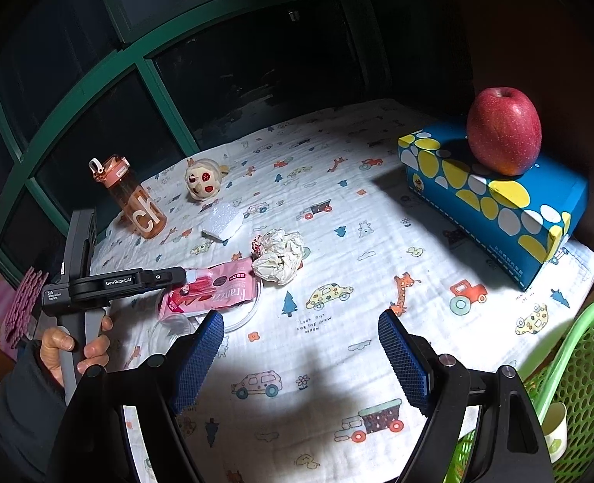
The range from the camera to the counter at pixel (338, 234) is 29.9cm.
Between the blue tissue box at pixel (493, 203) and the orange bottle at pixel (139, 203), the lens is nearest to the blue tissue box.
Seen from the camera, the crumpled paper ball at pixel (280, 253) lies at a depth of 26.1cm.
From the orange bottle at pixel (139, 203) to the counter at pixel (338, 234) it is 42.4cm.
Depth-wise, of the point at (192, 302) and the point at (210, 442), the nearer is the point at (210, 442).
